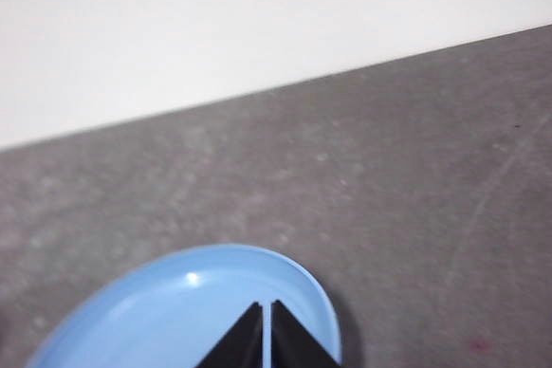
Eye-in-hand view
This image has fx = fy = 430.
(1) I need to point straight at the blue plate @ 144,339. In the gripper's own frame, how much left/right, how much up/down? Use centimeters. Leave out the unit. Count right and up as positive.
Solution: (-8.6, -12.2)
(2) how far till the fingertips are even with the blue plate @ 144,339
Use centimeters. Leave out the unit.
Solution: 14.8
